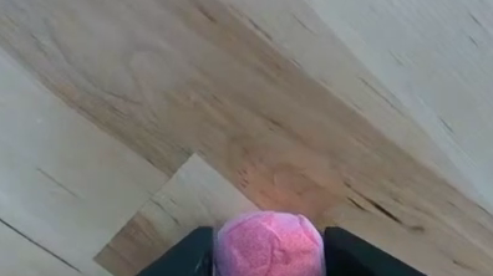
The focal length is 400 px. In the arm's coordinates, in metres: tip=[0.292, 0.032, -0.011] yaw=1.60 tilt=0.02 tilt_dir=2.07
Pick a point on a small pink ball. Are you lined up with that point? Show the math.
Small pink ball: pixel (269, 266)
Going straight down, the gripper lands at: (277, 248)
Error right in the picture: about -0.004 m
Error up in the picture: about 0.004 m
Picture right, in the arm's axes = (cos(yaw), sin(yaw)) = (cos(1.60), sin(1.60)) = (-0.029, 1.000)
Picture up, in the arm's axes = (-sin(yaw), cos(yaw)) = (-1.000, -0.029)
Move = error right * picture right + error up * picture up = -0.004 * (-0.029, 1.000) + 0.004 * (-1.000, -0.029) = (-0.004, -0.004) m
Target = tip + move = (0.292, 0.032) + (-0.004, -0.004) = (0.288, 0.028) m
Length of the move = sqrt((-0.004)^2 + (-0.004)^2) = 0.006 m
Lined up (within 0.02 m)? 0.006 < 0.02, so yes
